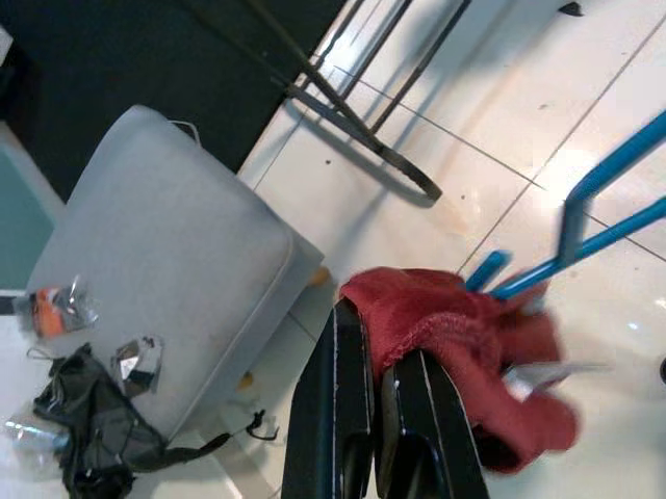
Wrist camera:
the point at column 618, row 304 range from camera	760 mm.
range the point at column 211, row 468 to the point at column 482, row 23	1202 mm.
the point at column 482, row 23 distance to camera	950 mm.
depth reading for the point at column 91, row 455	740 mm.
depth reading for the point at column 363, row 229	1016 mm.
